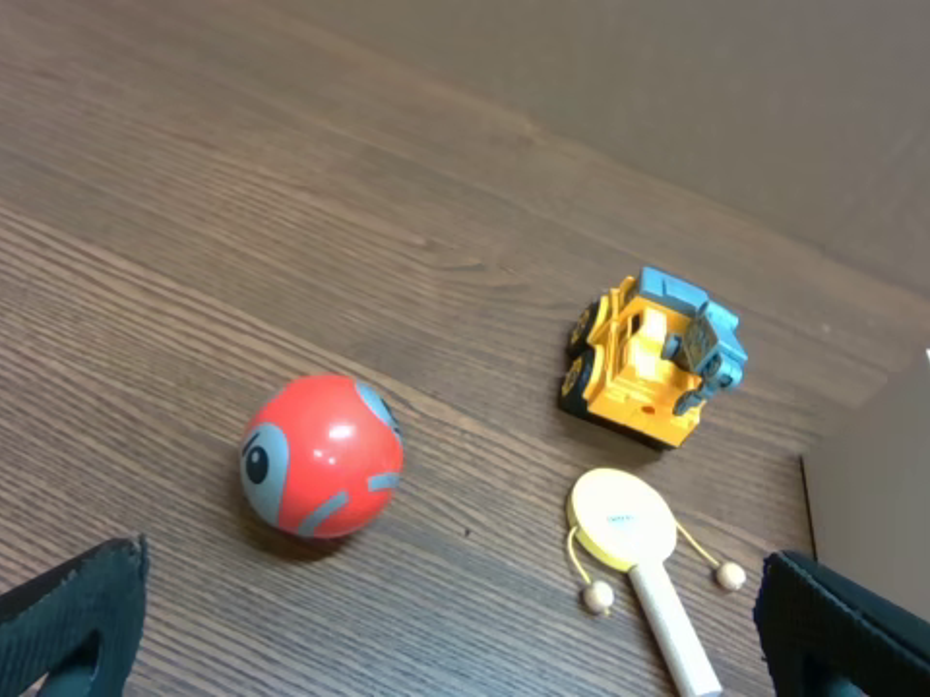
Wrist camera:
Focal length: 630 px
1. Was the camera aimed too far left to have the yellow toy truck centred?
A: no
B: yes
B
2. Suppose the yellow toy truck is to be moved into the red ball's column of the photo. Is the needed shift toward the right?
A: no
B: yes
A
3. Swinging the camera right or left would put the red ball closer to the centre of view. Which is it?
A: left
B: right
A
